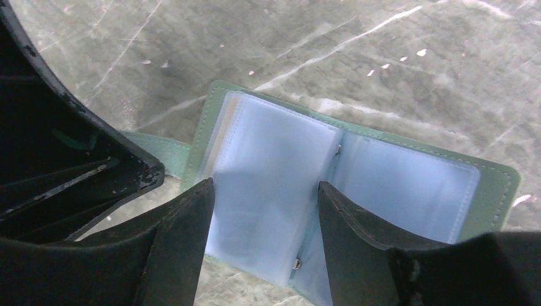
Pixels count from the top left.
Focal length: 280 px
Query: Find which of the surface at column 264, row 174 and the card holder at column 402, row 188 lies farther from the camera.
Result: the surface at column 264, row 174
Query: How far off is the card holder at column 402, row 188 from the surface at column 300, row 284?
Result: They're about 8.2 centimeters apart.
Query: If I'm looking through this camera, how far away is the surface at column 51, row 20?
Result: Looks like 16.3 centimeters.
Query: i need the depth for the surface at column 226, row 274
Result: Approximately 17.0 centimeters.
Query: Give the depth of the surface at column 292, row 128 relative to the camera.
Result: I'd estimate 15.1 centimeters.
